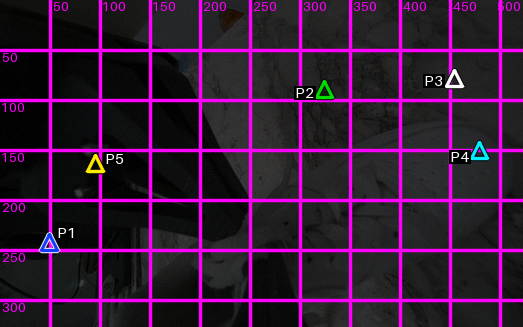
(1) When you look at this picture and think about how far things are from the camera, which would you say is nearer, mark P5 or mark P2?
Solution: Should be mark P5.
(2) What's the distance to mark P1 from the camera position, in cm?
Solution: Roughly 24.9 centimeters.
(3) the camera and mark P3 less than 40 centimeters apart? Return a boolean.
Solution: true
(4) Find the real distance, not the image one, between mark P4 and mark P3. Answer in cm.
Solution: They're about 10.7 centimeters apart.
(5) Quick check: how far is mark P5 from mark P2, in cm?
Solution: Somewhere around 23.8 centimeters.
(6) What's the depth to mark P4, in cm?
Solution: Looks like 11.4 centimeters.
